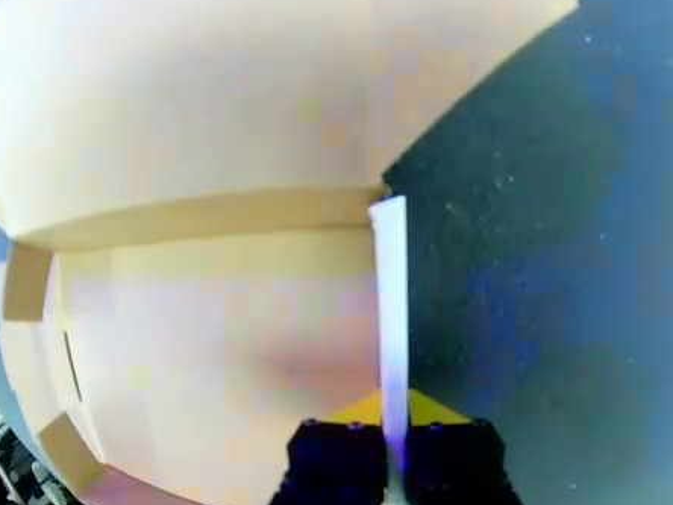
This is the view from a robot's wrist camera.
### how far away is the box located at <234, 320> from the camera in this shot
0.112 meters or so.

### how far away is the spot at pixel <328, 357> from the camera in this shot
0.105 meters or so.

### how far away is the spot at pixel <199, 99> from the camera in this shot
0.114 meters or so.

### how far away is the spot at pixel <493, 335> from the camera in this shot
0.096 meters or so.

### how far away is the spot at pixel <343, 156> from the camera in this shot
0.104 meters or so.

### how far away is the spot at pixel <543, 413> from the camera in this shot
0.093 meters or so.

